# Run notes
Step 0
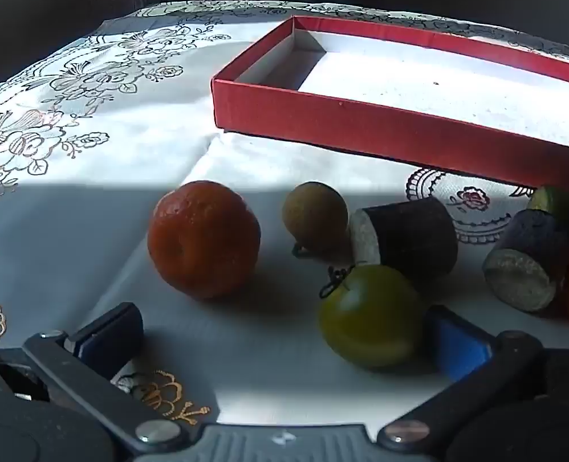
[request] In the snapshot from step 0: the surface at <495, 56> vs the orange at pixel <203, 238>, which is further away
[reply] the surface at <495, 56>
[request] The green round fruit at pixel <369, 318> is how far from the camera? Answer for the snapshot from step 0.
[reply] around 5.0 inches
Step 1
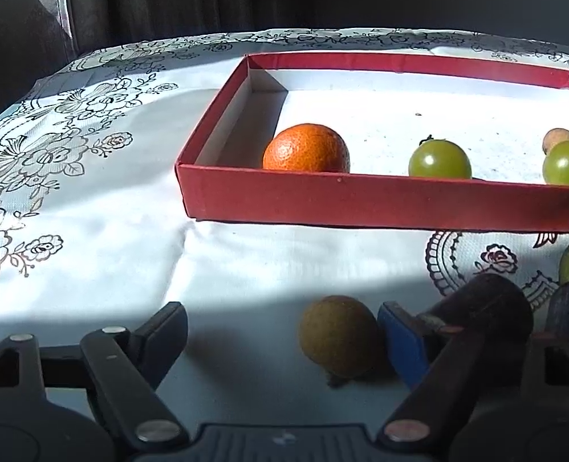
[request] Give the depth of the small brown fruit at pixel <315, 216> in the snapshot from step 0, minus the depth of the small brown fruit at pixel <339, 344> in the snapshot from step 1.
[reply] 1.5 inches
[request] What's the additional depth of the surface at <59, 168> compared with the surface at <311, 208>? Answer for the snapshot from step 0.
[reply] around 2.3 inches
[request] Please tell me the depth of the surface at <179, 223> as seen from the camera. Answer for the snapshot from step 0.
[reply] around 5.8 inches
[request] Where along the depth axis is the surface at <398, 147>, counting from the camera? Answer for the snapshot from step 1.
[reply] around 10.7 inches
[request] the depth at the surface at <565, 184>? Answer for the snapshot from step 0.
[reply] around 8.3 inches
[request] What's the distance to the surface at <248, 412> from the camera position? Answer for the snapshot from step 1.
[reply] around 5.5 inches
